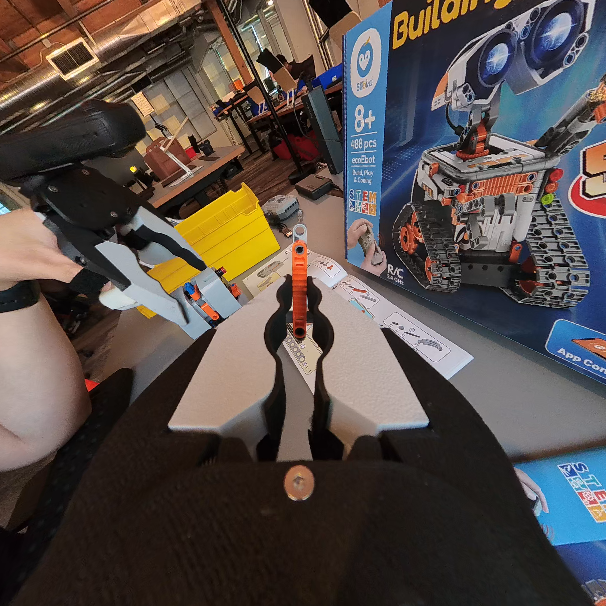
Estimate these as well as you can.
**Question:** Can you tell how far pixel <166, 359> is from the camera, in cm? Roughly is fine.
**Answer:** 42 cm.

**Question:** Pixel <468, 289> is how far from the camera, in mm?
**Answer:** 205 mm.

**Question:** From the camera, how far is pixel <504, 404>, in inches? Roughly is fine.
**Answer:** 7 in.

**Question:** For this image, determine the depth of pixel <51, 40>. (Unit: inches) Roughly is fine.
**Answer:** 165 in.

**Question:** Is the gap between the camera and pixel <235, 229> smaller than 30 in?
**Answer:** Yep.

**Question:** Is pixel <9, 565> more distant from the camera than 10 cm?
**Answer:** Yep.

